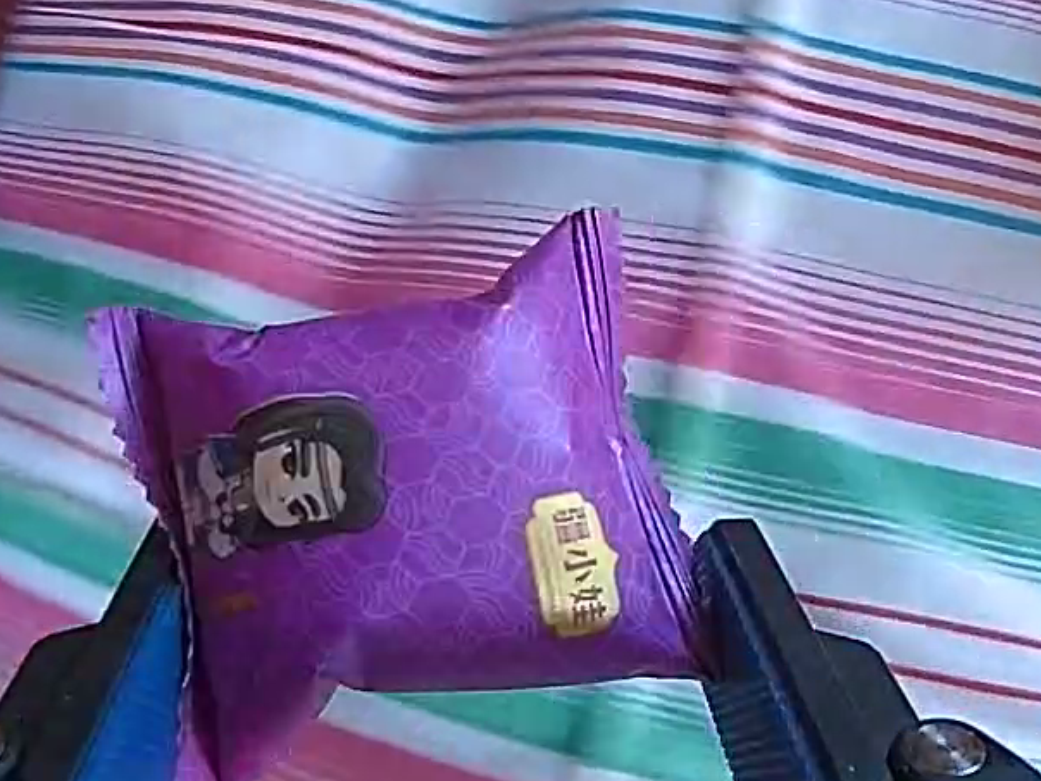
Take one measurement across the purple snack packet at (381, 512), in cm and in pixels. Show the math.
Real size ≈ 4.8 cm
Edge pixels: (180, 555), (649, 457)
Apparent size = sqrt((649 - 180)^2 + (555 - 457)^2) = 479 px
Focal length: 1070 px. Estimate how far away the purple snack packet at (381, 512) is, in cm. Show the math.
Distance = focal length * real size / apparent size = 1070 * 4.8 / 479 = 10.7 cm
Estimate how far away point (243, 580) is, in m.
0.098
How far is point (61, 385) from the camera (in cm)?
18.3
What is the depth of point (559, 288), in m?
0.113
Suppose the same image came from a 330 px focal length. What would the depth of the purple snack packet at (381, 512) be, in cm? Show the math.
Distance = focal length * real size / apparent size = 330 * 4.8 / 479 = 3.3 cm
